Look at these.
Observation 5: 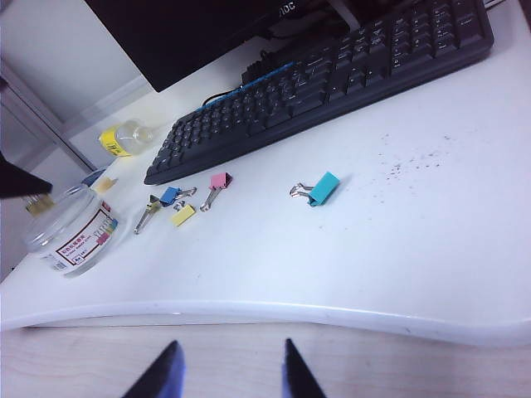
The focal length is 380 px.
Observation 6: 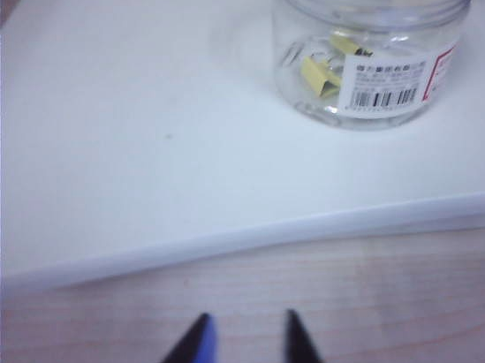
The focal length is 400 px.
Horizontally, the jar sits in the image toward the right.
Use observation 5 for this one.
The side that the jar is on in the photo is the left.
